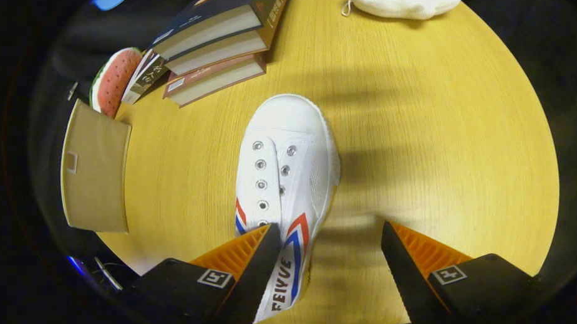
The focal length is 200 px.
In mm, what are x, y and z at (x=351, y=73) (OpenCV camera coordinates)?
(71, -122, 214)

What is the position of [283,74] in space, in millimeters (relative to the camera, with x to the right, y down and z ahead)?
(-11, -131, 248)

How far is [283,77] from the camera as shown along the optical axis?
0.246 meters

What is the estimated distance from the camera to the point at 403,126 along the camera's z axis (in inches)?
7.10

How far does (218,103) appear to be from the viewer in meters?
0.277

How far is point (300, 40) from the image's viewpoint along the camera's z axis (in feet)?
0.841

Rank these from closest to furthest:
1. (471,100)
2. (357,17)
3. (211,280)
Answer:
1. (211,280)
2. (471,100)
3. (357,17)

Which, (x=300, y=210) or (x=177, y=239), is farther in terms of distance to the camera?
(x=177, y=239)

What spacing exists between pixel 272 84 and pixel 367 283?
288 millimetres

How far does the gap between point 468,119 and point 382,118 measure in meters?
0.102

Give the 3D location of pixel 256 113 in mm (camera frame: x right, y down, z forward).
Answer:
(-32, -52, 189)

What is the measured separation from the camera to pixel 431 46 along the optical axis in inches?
7.12

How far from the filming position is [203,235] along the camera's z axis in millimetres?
244

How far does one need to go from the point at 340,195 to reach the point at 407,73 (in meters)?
0.179

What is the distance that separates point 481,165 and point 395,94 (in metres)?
0.133

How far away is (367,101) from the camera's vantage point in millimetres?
200

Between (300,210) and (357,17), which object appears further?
(357,17)

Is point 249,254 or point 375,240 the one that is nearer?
point 249,254

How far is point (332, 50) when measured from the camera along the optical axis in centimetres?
23.1

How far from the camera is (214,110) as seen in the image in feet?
0.907

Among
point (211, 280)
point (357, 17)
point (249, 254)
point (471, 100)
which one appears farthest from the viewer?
point (357, 17)

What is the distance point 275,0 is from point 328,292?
1.429 ft

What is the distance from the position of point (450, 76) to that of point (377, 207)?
0.655 ft
